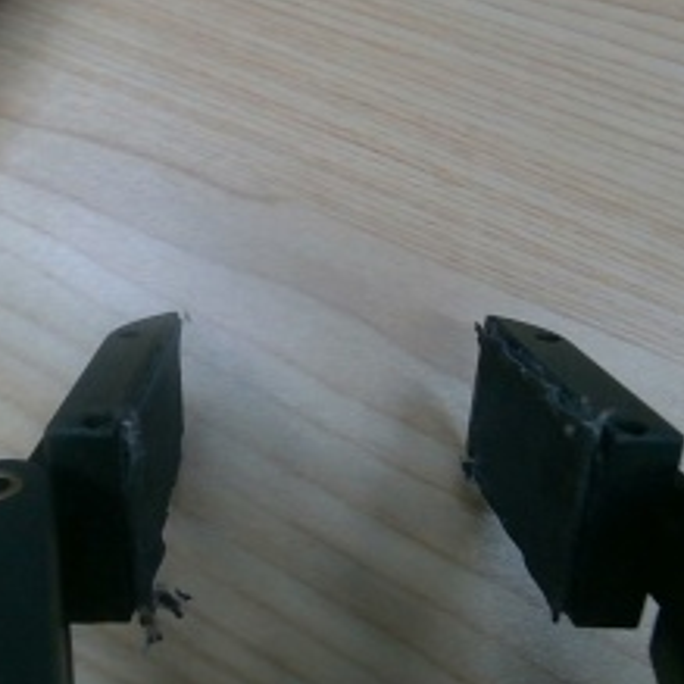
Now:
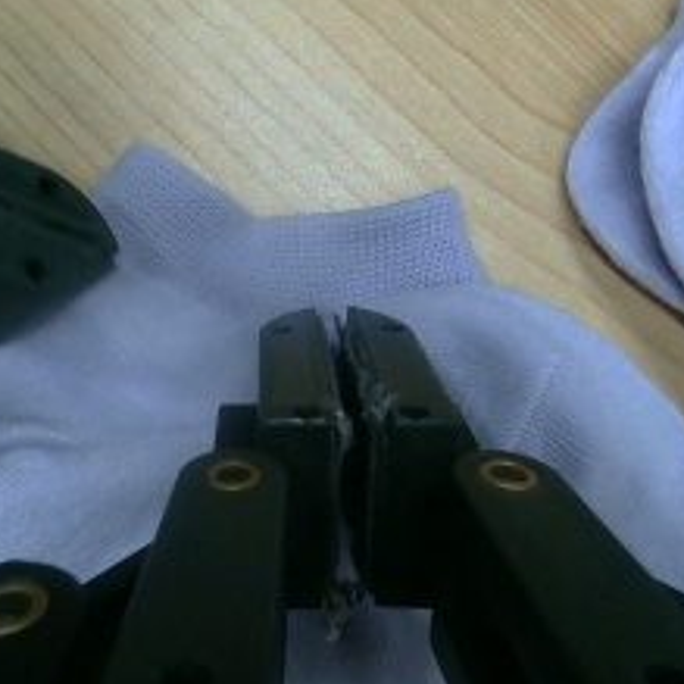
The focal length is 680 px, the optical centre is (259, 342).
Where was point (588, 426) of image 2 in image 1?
out of view
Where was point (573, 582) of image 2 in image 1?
on the gripper
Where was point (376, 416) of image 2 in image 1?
on the gripper
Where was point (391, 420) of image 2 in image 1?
on the gripper
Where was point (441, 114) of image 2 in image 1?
out of view
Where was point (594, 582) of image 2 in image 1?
on the gripper
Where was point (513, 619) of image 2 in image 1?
on the gripper
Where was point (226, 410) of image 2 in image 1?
on the gripper
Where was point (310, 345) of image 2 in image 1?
on the gripper
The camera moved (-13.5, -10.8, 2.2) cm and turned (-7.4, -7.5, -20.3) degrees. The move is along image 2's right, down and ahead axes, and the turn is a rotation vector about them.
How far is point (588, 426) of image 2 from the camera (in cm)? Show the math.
Same point in image 1: out of view, so can't triangulate
Depth ~ 8.9 cm
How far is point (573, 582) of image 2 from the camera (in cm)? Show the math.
Same point in image 1: it moves with the camera, so can't triangulate
Depth ~ 5.5 cm
